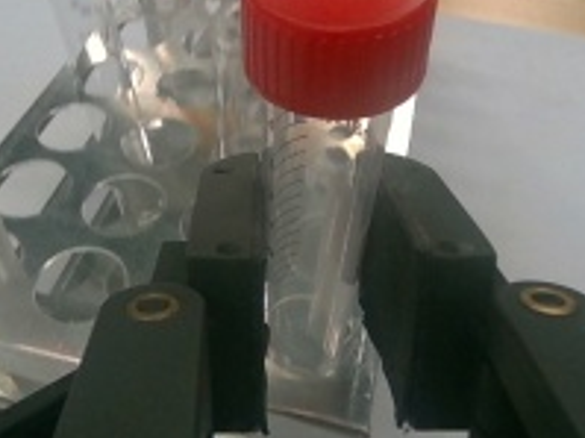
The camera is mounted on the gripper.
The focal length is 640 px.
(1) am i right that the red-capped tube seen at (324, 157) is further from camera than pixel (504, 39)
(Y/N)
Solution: N.
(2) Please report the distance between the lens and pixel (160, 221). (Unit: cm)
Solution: About 14.2 centimeters.
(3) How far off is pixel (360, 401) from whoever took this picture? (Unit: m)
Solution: About 0.103 meters.
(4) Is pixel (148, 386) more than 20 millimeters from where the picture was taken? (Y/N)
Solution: Y.
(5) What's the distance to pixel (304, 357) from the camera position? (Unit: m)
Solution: About 0.100 meters.
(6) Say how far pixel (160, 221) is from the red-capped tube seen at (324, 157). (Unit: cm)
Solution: About 7.9 centimeters.
